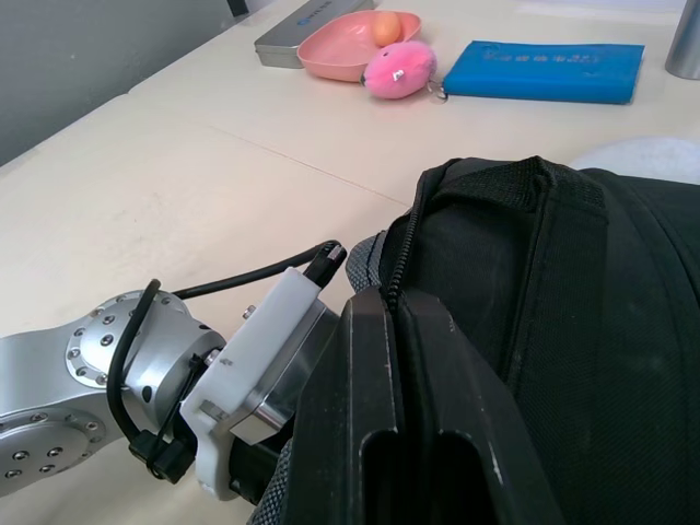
* **the egg plush at (401, 68) end-to-end length:** 8 cm
* **the egg plush at (401, 68) aperture needed:** 5 cm
